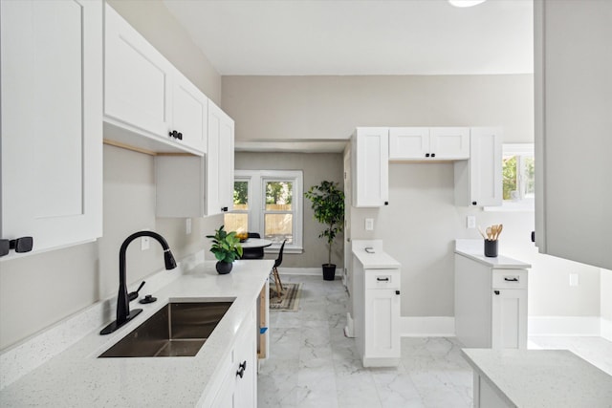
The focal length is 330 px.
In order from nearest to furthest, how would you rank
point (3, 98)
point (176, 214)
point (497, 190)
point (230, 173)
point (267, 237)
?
point (3, 98) → point (176, 214) → point (230, 173) → point (497, 190) → point (267, 237)

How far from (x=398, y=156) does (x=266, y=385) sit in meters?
2.33

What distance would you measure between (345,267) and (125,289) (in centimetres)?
359

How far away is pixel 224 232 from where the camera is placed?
2506 millimetres

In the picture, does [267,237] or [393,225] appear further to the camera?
[267,237]

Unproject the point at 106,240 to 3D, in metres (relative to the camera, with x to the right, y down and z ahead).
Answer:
(-0.97, 0.18, 1.60)

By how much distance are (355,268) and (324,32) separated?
7.07 feet

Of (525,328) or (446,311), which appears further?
(446,311)

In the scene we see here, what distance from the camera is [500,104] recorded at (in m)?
3.45

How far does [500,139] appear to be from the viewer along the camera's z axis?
3.23 metres

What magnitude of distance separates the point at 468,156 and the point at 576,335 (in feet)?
7.34

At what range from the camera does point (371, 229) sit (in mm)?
3520

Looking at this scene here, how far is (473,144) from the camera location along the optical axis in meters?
3.21

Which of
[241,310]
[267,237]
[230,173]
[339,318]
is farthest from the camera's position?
[267,237]

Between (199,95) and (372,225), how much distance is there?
223 centimetres

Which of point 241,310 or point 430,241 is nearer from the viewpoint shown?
point 241,310

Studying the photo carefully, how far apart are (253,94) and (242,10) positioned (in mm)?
1185

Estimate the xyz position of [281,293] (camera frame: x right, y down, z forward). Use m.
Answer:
(-0.38, 1.39, 5.07)

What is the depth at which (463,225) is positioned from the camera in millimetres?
3504

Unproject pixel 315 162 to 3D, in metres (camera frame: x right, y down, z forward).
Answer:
(0.18, -0.80, 6.40)

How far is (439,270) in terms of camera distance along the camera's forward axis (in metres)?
3.53

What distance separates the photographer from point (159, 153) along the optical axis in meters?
2.09

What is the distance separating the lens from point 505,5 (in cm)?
222
